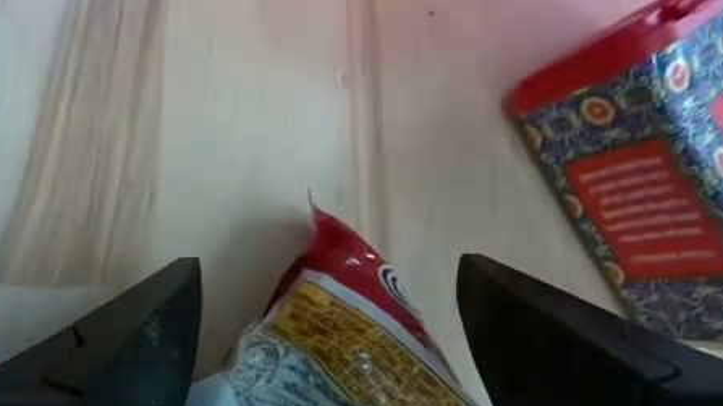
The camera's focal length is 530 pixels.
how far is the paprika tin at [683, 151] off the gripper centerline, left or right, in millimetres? Roughly 75 mm right.
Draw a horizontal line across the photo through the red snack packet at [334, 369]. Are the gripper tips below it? No.
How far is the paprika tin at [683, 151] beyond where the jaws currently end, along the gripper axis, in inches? Something like 0.6 in.
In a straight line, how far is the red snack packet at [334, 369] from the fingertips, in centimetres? 2.7 cm, roughly.
